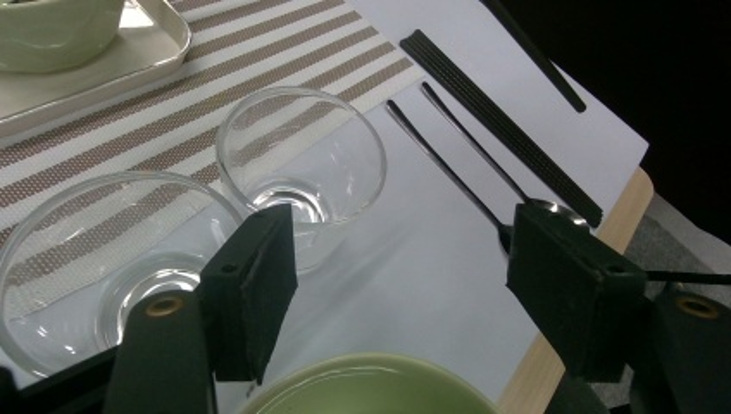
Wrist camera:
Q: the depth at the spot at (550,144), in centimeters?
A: 35.0 cm
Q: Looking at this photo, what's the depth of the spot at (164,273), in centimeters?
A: 19.7 cm
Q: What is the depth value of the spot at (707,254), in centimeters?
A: 139.0 cm
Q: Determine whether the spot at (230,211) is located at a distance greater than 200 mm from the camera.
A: no
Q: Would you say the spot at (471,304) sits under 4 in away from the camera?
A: no
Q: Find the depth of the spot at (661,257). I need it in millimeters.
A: 1359 mm
